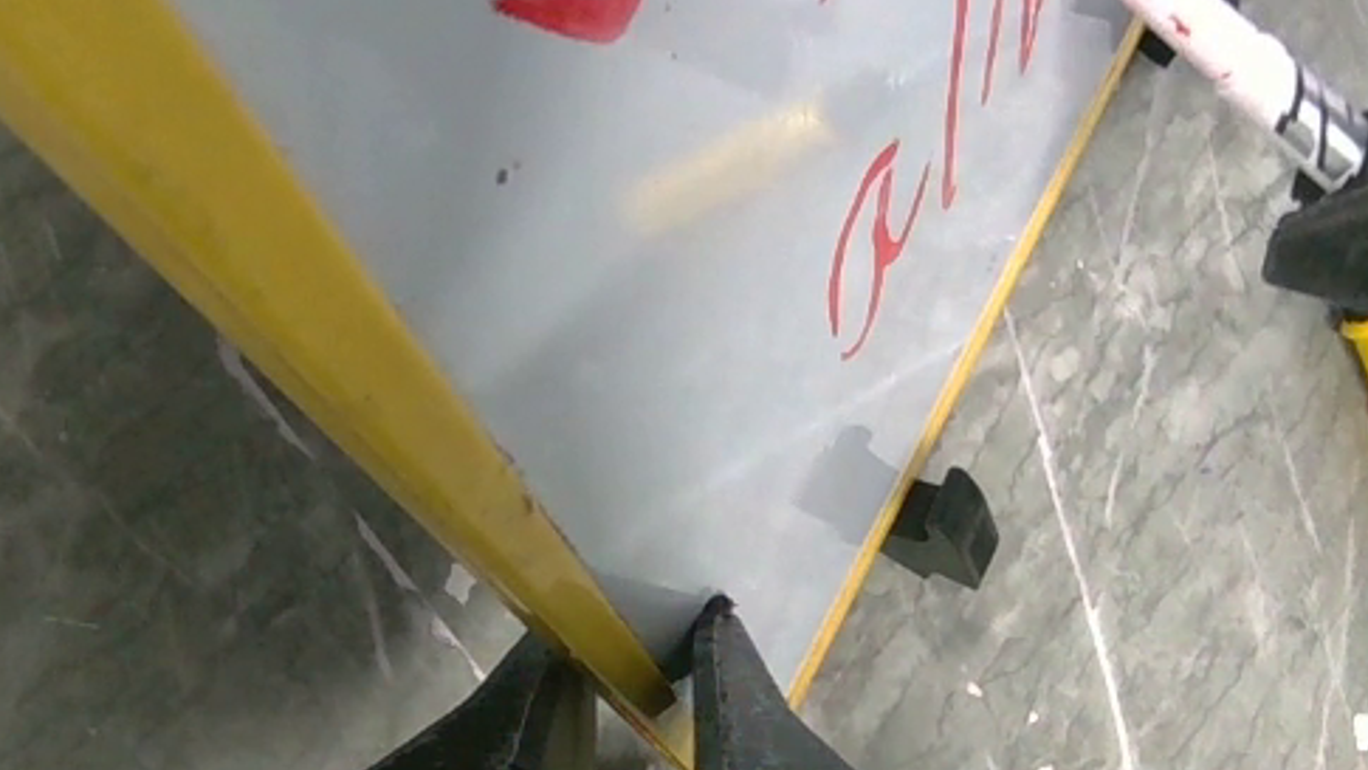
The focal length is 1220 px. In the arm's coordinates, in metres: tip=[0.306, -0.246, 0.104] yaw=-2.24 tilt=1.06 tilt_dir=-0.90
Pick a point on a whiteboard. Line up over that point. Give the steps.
Whiteboard: pixel (661, 63)
Where the gripper would land: (483, 636)
Offset right in the image ≈ -0.025 m (measured in the arm's xy plane; from this camera angle, the point appears right of the landing spot)
Offset up in the image ≈ 0.038 m
Image right, in the arm's axes = (cos(yaw), sin(yaw)) = (cos(-2.24), sin(-2.24)) = (-0.620, -0.784)
Image up, in the arm's axes = (-sin(yaw), cos(yaw)) = (0.784, -0.620)
Move = offset right × image right + offset up × image up = -0.025 × (-0.620, -0.784) + 0.038 × (0.784, -0.620) = (0.045, -0.004) m
Goal = tip + move = (0.306, -0.246) + (0.045, -0.004) = (0.351, -0.250) m
Length of the move = √(0.045² + (-0.004)²) = 0.045 m
Lined up before moving (within 0.02 m)? 0.045 ≥ 0.02, so no
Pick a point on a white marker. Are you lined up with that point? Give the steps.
White marker: pixel (1276, 91)
Where the gripper would land: (483, 636)
Offset right in the image ≈ 0.084 m
Offset up in the image ≈ 0.076 m
Image right, in the arm's axes = (cos(yaw), sin(yaw)) = (cos(-2.24), sin(-2.24)) = (-0.620, -0.784)
Image up, in the arm's axes = (-sin(yaw), cos(yaw)) = (0.784, -0.620)
Move = offset right × image right + offset up × image up = 0.084 × (-0.620, -0.784) + 0.076 × (0.784, -0.620) = (0.008, -0.113) m
Goal = tip + move = (0.306, -0.246) + (0.008, -0.113) = (0.314, -0.359) m
Length of the move = √(0.008² + (-0.113)²) = 0.113 m
Lined up (within 0.02 m)? 0.113 ≥ 0.02, so no
